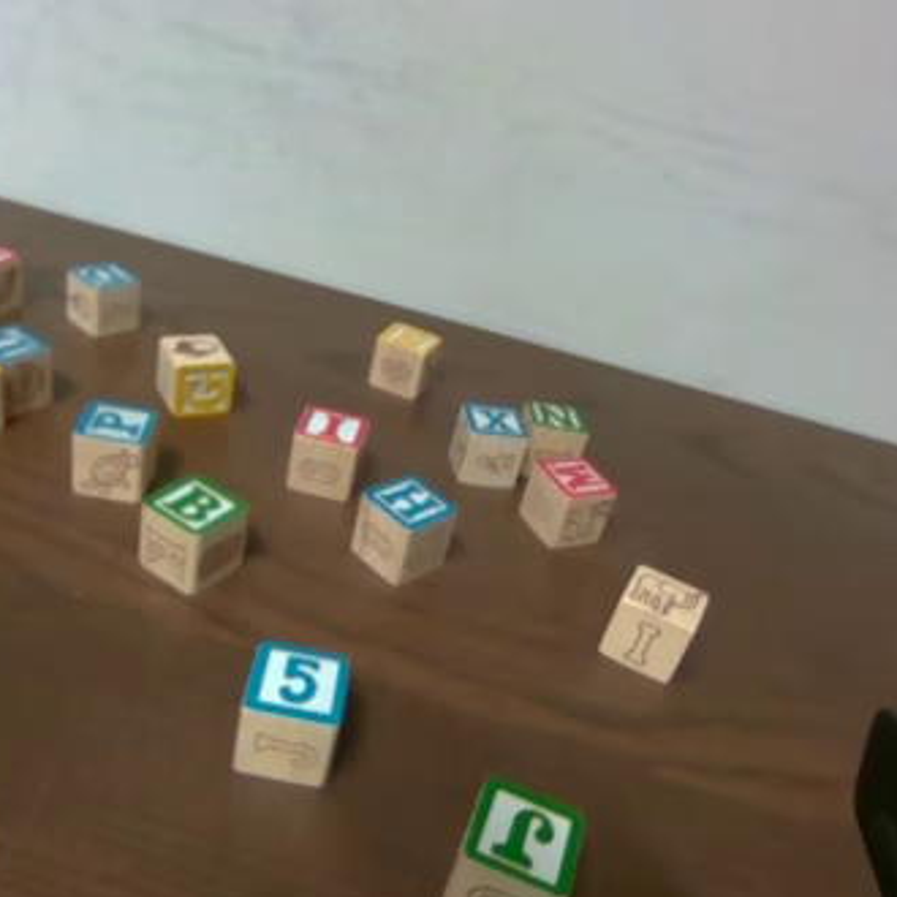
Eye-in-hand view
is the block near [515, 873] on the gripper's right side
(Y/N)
Y.
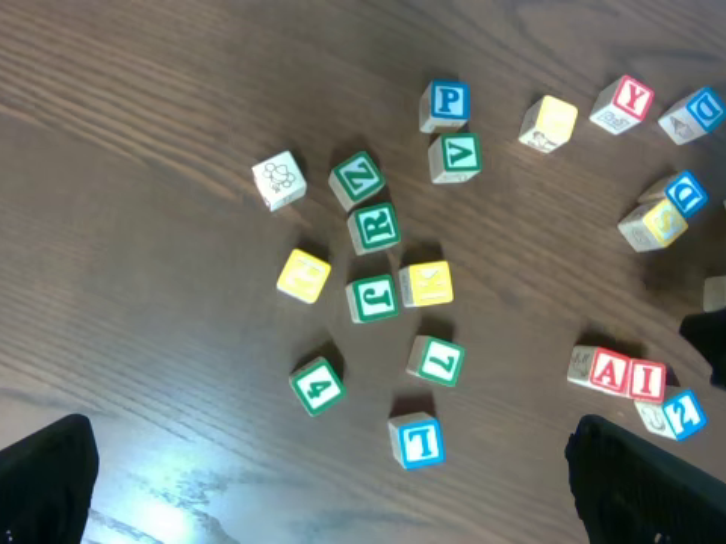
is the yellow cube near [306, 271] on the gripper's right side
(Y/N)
N.
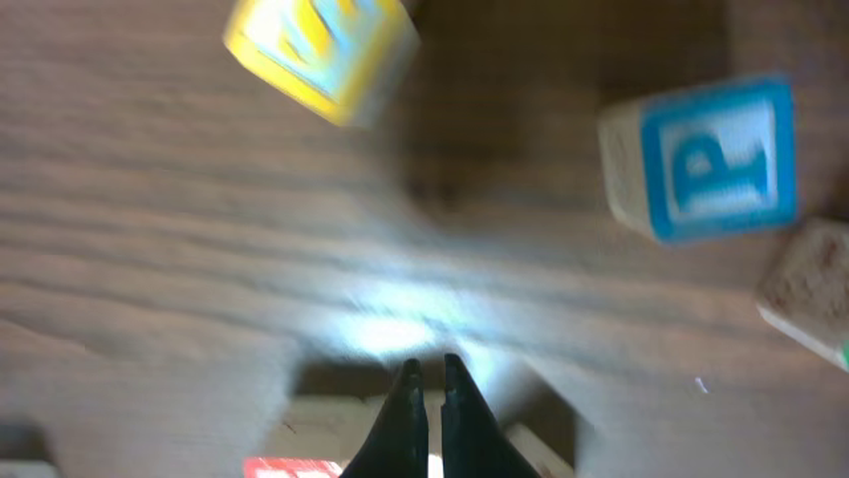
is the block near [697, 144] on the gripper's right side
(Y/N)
Y.
